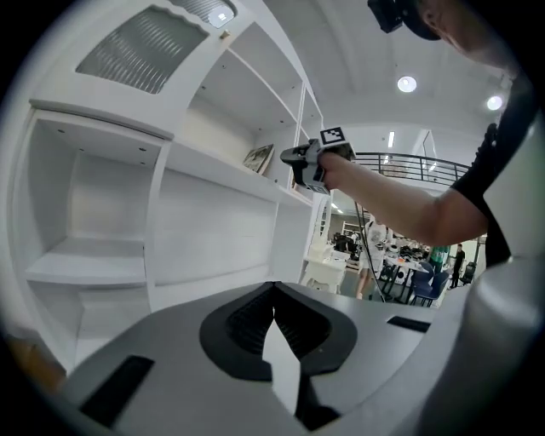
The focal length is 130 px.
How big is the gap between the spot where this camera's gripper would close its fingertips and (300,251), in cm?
67.4

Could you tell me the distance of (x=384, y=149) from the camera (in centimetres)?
356.5

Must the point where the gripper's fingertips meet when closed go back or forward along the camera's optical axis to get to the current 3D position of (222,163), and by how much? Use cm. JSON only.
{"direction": "forward", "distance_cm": 16.7}

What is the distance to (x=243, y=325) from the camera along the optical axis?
0.06 metres

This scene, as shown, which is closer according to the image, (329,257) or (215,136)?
(215,136)

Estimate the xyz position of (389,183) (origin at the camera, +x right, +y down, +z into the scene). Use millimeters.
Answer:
(229, -70, 195)

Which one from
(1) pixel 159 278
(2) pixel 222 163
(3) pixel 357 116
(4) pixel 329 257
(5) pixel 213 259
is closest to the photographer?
(2) pixel 222 163

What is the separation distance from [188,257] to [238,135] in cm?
58.1

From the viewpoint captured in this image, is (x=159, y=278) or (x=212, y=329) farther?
(x=159, y=278)

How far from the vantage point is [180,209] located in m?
0.41

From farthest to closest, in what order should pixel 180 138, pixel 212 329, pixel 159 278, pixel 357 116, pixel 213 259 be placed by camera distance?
1. pixel 357 116
2. pixel 213 259
3. pixel 159 278
4. pixel 180 138
5. pixel 212 329

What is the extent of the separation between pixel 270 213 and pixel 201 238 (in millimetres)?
449

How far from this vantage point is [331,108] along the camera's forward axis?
3522 millimetres

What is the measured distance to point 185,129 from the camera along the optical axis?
358 millimetres

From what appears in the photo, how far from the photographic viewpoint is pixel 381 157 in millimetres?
3204

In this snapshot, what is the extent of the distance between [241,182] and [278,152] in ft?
0.76

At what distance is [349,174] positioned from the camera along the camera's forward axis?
23.9 cm

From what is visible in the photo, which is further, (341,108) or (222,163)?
(341,108)

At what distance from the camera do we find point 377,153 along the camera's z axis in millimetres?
3218

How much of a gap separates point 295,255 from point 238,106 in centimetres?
81.6

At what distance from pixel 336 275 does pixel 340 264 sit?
0.17 m

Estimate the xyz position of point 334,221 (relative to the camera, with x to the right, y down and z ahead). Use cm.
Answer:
(320.8, 13.0, 624.5)

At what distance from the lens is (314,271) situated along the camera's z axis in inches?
54.70

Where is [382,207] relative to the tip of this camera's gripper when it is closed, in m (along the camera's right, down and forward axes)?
(0.209, -0.077, 0.097)

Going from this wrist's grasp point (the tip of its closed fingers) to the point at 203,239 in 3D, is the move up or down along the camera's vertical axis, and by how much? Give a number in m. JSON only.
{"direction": "down", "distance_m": 0.032}

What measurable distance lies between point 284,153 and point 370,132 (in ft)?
18.69

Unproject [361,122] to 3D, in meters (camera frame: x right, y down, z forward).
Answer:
(3.185, -3.461, 3.379)
